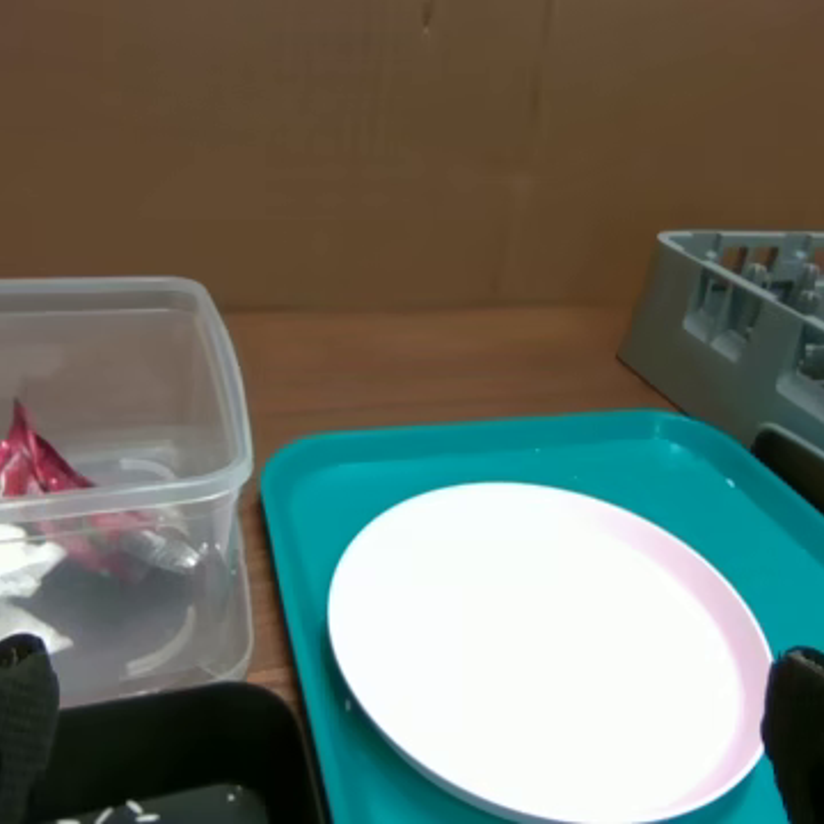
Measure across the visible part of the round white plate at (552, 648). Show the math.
Physical size ≈ 18.0 cm
Edge pixels: (335, 652), (767, 652)
Size in pixels = 767 − 335 = 432 px
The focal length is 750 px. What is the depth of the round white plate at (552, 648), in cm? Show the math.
Distance from the camera = focal length × physical size ÷ size in pixels = 750 × 18.0 ÷ 432 = 31.2 cm
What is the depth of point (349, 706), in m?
0.290
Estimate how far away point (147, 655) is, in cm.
28.6
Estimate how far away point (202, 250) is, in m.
0.576
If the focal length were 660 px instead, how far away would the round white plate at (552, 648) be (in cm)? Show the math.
Distance from the camera = focal length × physical size ÷ size in pixels = 660 × 18.0 ÷ 432 = 27.5 cm
